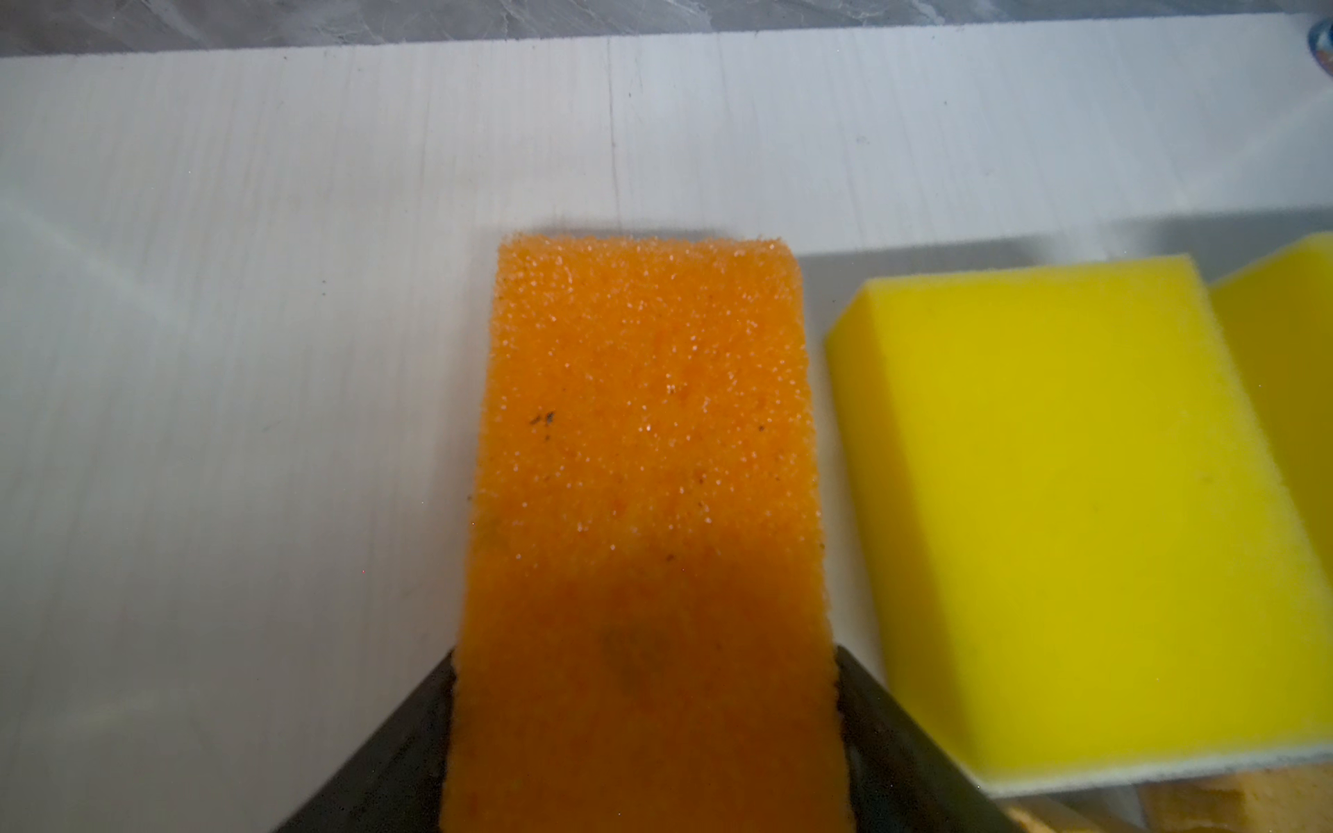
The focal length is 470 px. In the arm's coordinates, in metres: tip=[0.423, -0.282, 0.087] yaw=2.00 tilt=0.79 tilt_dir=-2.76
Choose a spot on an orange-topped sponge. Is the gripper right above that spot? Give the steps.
Orange-topped sponge: pixel (650, 469)
Spot straight below the gripper: (645, 678)
Gap right in the image ≈ 0.000 m
Gap up in the image ≈ 0.036 m
Image right, in the arm's axes = (cos(yaw), sin(yaw)) = (cos(2.00), sin(2.00)) = (-0.416, 0.909)
Image up, in the arm's axes = (-sin(yaw), cos(yaw)) = (-0.909, -0.416)
Move = gap right × image right + gap up × image up = 0.000 × (-0.416, 0.909) + 0.036 × (-0.909, -0.416) = (-0.033, -0.015) m
New position = tip + move = (0.423, -0.282) + (-0.033, -0.015) = (0.390, -0.297) m
Length of the move = √((-0.033)² + (-0.015)²) = 0.036 m
Lined up (within 0.02 m)? 0.036 ≥ 0.02, so no
